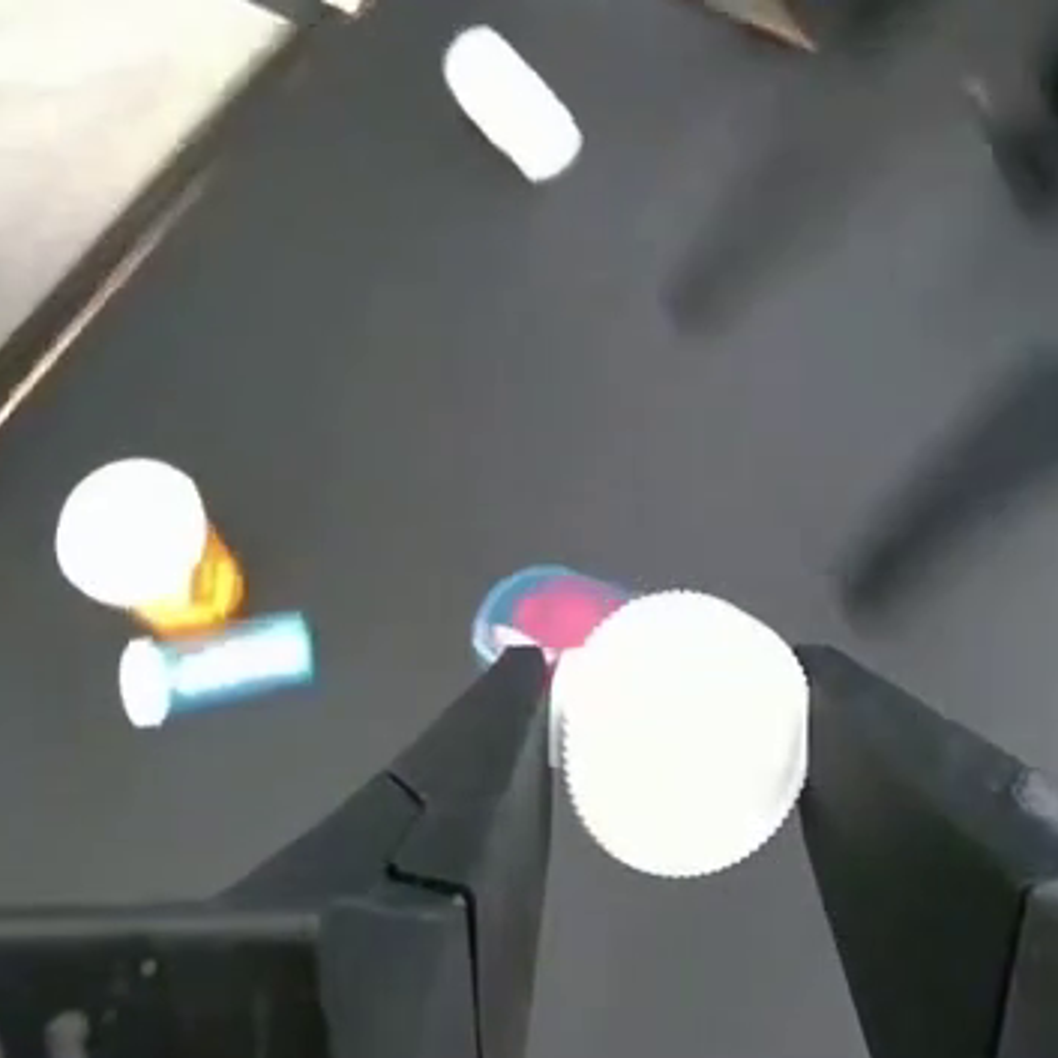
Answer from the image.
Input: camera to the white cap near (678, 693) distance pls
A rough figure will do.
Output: 9 cm
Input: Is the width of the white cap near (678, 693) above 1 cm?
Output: yes
